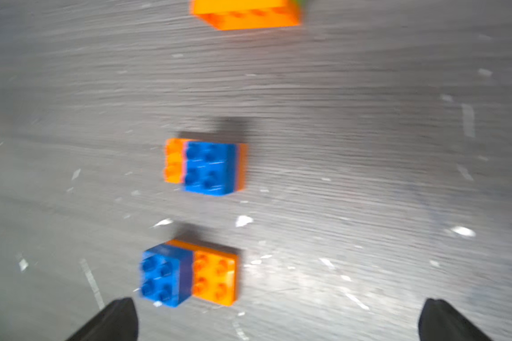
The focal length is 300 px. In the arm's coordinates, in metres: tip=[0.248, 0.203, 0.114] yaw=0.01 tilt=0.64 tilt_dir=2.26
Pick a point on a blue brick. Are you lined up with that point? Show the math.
Blue brick: pixel (167, 261)
Going straight down, the gripper lands at: (357, 232)
Error right in the picture ~ -0.125 m
Error up in the picture ~ -0.027 m
Picture right, in the arm's axes = (cos(yaw), sin(yaw)) = (cos(0.01), sin(0.01)) = (1.000, 0.010)
Picture up, in the arm's axes = (-sin(yaw), cos(yaw)) = (-0.010, 1.000)
Move = error right * picture right + error up * picture up = -0.125 * (1.000, 0.010) + (-0.027) * (-0.010, 1.000) = (-0.125, -0.028) m
Goal = tip + move = (0.248, 0.203) + (-0.125, -0.028) = (0.123, 0.175) m
Length of the move = sqrt((-0.125)**2 + (-0.028)**2) = 0.128 m
Lined up (within 0.02 m)? 0.128 >= 0.02, so no
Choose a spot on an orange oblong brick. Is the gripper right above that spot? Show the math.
Orange oblong brick: pixel (214, 265)
Going straight down, the gripper lands at: (357, 232)
Error right in the picture ~ -0.099 m
Error up in the picture ~ -0.031 m
Picture right, in the arm's axes = (cos(yaw), sin(yaw)) = (cos(0.01), sin(0.01)) = (1.000, 0.010)
Picture up, in the arm's axes = (-sin(yaw), cos(yaw)) = (-0.010, 1.000)
Move = error right * picture right + error up * picture up = -0.099 * (1.000, 0.010) + (-0.031) * (-0.010, 1.000) = (-0.099, -0.032) m
Goal = tip + move = (0.248, 0.203) + (-0.099, -0.032) = (0.149, 0.171) m
Length of the move = sqrt((-0.099)**2 + (-0.032)**2) = 0.104 m
Lined up (within 0.02 m)? 0.104 >= 0.02, so no
